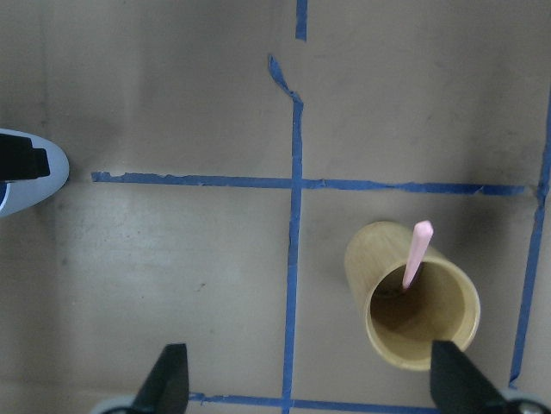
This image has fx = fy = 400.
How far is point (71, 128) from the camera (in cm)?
39.8
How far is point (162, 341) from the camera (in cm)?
42.8
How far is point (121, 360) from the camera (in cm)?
43.4
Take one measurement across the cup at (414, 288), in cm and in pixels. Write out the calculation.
Actual size ~ 7.5 cm
Endpoints: (361, 316), (458, 267)
Size in pixels = sqrt((458 - 361)**2 + (316 - 267)**2) = 109 px
